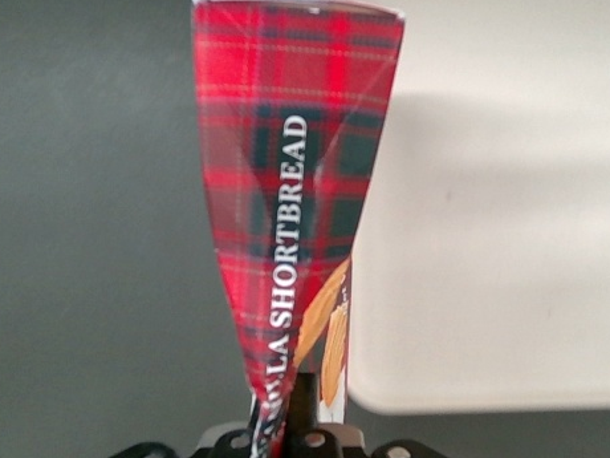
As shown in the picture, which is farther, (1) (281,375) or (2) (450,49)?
(2) (450,49)

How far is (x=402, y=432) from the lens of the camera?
1.111 ft

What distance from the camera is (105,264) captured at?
1.070 ft

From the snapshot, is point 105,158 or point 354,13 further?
point 105,158

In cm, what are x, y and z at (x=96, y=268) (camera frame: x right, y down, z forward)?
(-13.1, 2.5, 32.7)

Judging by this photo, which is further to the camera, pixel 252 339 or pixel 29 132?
pixel 29 132

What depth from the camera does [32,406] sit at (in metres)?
0.350

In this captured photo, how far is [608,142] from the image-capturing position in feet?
0.958

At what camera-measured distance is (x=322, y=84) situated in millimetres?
92

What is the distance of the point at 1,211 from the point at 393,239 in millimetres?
241

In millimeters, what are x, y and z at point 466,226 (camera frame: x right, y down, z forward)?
(97, -1, 306)

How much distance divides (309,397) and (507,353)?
22.2cm

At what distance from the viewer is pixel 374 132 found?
9.6cm

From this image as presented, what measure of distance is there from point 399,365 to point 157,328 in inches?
6.19

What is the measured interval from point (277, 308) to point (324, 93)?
42 millimetres

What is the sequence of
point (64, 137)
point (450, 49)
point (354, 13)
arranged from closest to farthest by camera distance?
1. point (354, 13)
2. point (450, 49)
3. point (64, 137)

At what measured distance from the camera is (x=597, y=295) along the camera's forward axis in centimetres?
31.0

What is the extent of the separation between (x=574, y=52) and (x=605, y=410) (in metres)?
0.228

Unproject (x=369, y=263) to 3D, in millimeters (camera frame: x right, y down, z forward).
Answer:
(40, 21, 314)

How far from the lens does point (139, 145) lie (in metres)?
0.309

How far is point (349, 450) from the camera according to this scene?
11.9cm

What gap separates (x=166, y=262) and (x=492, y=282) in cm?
20.2

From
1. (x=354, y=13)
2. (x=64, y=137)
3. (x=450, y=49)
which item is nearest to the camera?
(x=354, y=13)
